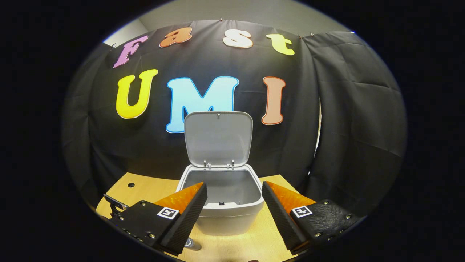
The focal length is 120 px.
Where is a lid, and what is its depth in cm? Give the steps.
Pixel: (217, 130)
Edges: (185, 138), (251, 139)
Apparent size = sqrt((251 - 185)^2 + (139 - 138)^2) = 66 px
Actual size ≈ 18.3 cm
Depth = focal length * actual size / apparent size = 120 * 18.3 / 66 = 33.3 cm
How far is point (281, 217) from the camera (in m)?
0.067
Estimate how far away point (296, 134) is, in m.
0.660
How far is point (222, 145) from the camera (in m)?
0.325
